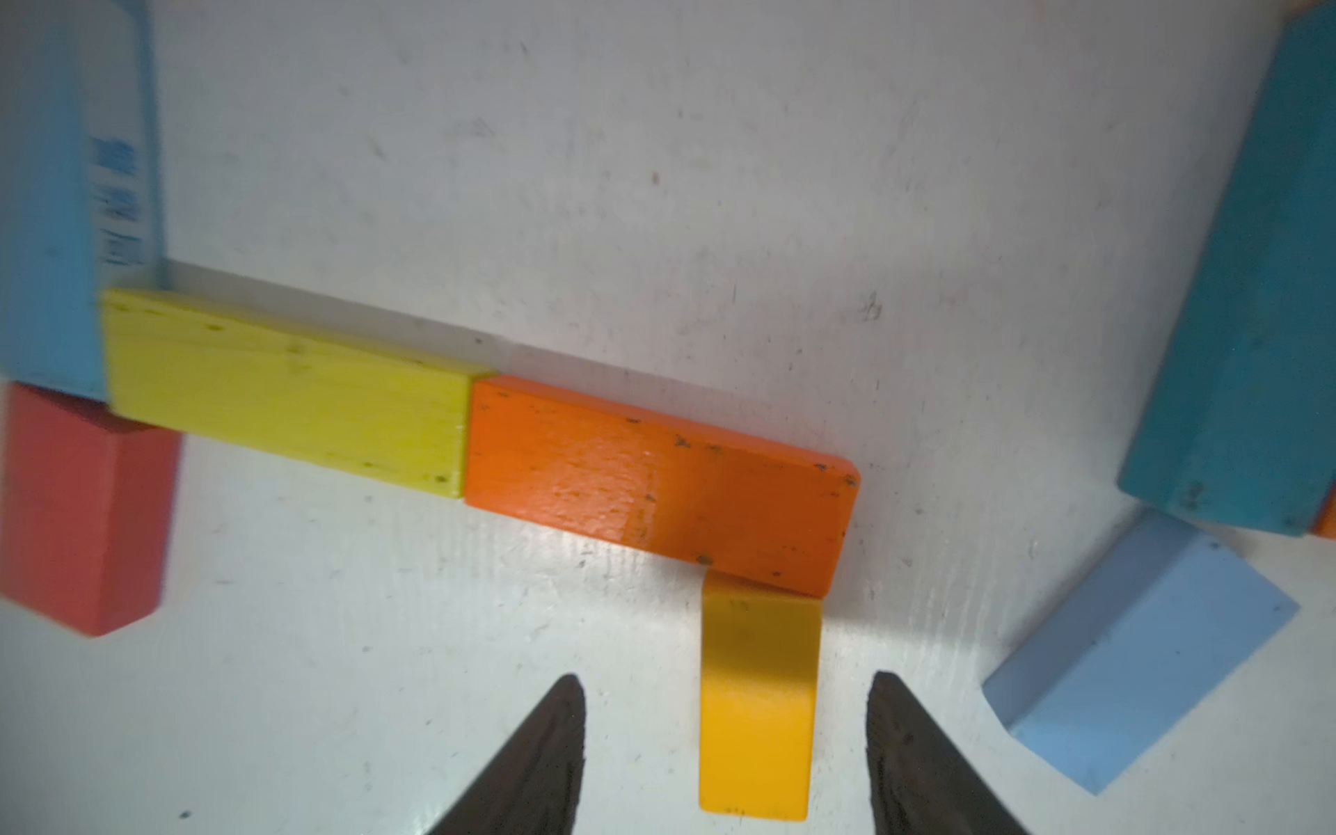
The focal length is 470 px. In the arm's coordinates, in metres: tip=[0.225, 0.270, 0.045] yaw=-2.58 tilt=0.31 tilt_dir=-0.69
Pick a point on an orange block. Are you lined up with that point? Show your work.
Orange block: at (656, 479)
Going straight down, the gripper lands at: (722, 655)
Gap right in the image ≈ -0.015 m
Gap up in the image ≈ 0.039 m
Image right, in the arm's axes = (cos(yaw), sin(yaw)) = (cos(-2.58), sin(-2.58)) = (-0.846, -0.533)
Image up, in the arm's axes = (-sin(yaw), cos(yaw)) = (0.533, -0.846)
Move = gap right × image right + gap up × image up = -0.015 × (-0.846, -0.533) + 0.039 × (0.533, -0.846) = (0.033, -0.025) m
New position = tip + move = (0.225, 0.270) + (0.033, -0.025) = (0.258, 0.245) m
Length of the move = √(0.033² + (-0.025)²) = 0.041 m
Lined up (within 0.02 m)? 0.041 ≥ 0.02, so no
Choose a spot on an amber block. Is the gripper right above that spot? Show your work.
Amber block: at (760, 694)
Going straight down, the gripper lands at: (722, 655)
Gap right in the image ≈ 0.009 m
Gap up in the image ≈ -0.008 m
Image right, in the arm's axes = (cos(yaw), sin(yaw)) = (cos(-2.58), sin(-2.58)) = (-0.846, -0.533)
Image up, in the arm's axes = (-sin(yaw), cos(yaw)) = (0.533, -0.846)
Move = gap right × image right + gap up × image up = 0.009 × (-0.846, -0.533) + (-0.008) × (0.533, -0.846) = (-0.012, 0.002) m
New position = tip + move = (0.225, 0.270) + (-0.012, 0.002) = (0.213, 0.272) m
Length of the move = √((-0.012)² + 0.002²) = 0.012 m
Lined up (within 0.02 m)? 0.012 < 0.02, so yes
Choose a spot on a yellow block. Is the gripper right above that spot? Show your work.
Yellow block: at (289, 382)
Going straight down, the gripper lands at: (722, 655)
Gap right in the image ≈ -0.098 m
Gap up in the image ≈ 0.058 m
Image right, in the arm's axes = (cos(yaw), sin(yaw)) = (cos(-2.58), sin(-2.58)) = (-0.846, -0.533)
Image up, in the arm's axes = (-sin(yaw), cos(yaw)) = (0.533, -0.846)
Move = gap right × image right + gap up × image up = -0.098 × (-0.846, -0.533) + 0.058 × (0.533, -0.846) = (0.114, 0.003) m
New position = tip + move = (0.225, 0.270) + (0.114, 0.003) = (0.339, 0.273) m
Length of the move = √(0.114² + 0.003²) = 0.114 m
Lined up (within 0.02 m)? 0.114 ≥ 0.02, so no
